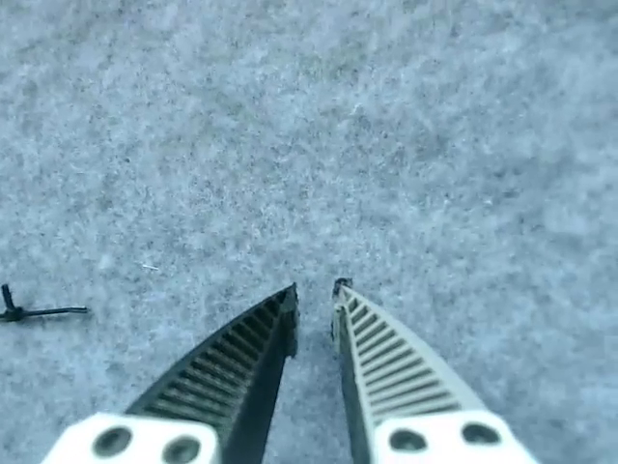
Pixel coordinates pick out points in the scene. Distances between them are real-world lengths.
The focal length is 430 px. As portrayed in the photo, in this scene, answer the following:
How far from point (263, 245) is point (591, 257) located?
0.089 metres

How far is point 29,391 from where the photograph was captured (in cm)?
16.1

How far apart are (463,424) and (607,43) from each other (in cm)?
10.1

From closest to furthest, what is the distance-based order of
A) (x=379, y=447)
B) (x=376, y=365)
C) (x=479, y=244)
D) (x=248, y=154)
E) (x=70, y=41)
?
(x=379, y=447), (x=376, y=365), (x=479, y=244), (x=248, y=154), (x=70, y=41)

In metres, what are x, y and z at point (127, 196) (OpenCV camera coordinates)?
(-0.062, -0.012, 0.150)

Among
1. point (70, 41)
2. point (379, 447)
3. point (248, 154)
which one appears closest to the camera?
point (379, 447)

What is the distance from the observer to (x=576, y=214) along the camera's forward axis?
0.111 metres

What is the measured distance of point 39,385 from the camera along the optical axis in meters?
0.160

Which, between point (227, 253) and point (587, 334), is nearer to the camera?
point (587, 334)

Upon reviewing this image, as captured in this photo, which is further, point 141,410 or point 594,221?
point 594,221

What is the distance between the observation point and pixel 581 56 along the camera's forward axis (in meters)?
0.111

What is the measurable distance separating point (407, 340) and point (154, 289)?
87 mm

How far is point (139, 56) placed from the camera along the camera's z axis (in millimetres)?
150

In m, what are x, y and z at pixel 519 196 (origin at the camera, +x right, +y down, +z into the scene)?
(0.055, -0.009, 0.115)

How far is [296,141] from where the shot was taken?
0.133m

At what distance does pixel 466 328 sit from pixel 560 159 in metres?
0.050

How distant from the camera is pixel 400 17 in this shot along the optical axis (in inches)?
4.92

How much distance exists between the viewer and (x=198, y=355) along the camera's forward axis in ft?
0.322

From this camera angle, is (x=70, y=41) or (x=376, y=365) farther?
(x=70, y=41)

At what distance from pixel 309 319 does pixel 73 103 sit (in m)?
0.115

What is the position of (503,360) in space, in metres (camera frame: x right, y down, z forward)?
(0.051, 0.034, 0.115)

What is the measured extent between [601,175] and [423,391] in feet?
0.236

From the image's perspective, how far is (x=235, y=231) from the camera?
13.8 centimetres
